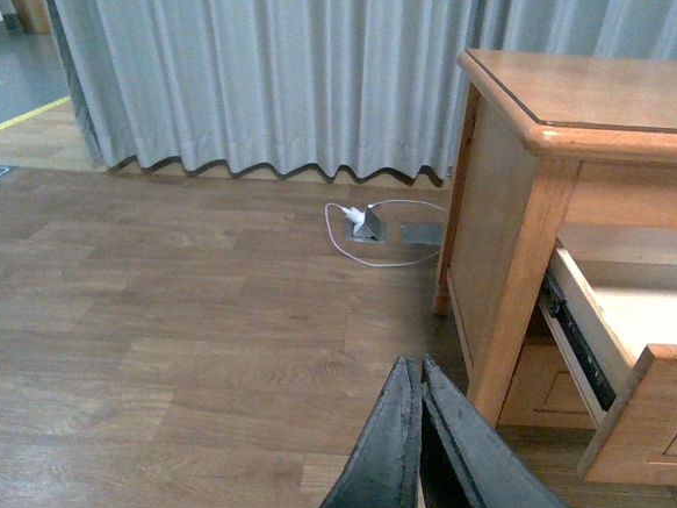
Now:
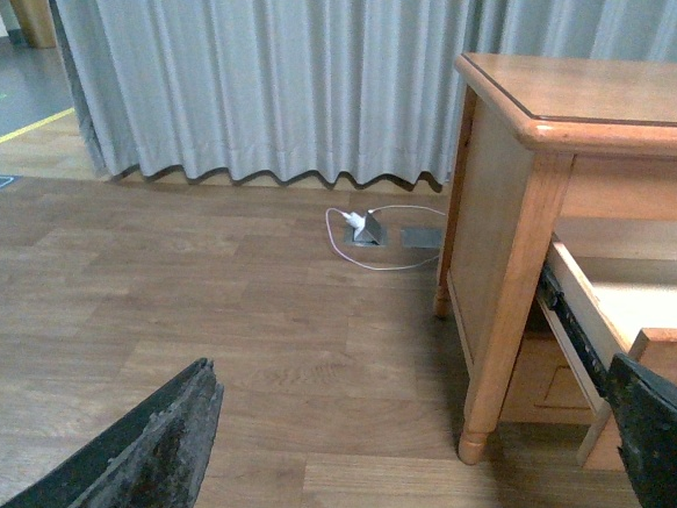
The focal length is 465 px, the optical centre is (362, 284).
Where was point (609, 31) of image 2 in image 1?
[614, 25]
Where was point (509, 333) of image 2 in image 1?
[509, 338]
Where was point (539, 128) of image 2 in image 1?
[545, 134]
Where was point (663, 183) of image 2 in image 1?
[670, 190]
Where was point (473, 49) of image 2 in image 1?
[476, 44]
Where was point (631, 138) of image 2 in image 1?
[639, 145]
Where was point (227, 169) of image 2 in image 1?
[225, 161]
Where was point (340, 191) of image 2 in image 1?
[340, 184]
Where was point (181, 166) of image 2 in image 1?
[179, 158]
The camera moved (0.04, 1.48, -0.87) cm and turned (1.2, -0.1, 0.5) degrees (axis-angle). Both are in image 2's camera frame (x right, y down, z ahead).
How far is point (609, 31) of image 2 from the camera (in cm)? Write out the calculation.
Same point in image 1: (614, 25)
Lens distortion: small
Without the rotation = (614, 25) rotated by (-1.2, 0.1, -0.5) degrees = (610, 35)
Shift in y = 35 − 31 = 4 px, too small to triangulate
Depth by eye ≈ 124.8 cm
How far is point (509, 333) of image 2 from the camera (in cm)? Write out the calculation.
Same point in image 1: (509, 338)
Lens distortion: small
Without the rotation = (509, 338) rotated by (-1.2, 0.1, -0.5) degrees = (511, 347)
Shift in y = 347 − 333 = 14 px
Pixels from centre = 347 − 284 = 63 px
Depth = (focal length × move down − pixels from centre × move ahead) / shift = (465 × 1.48 − 63 × (-0.87)) / 14 = (688.2 − (-54.81)) / 14 = 743.01 / 14 = 53.1 cm
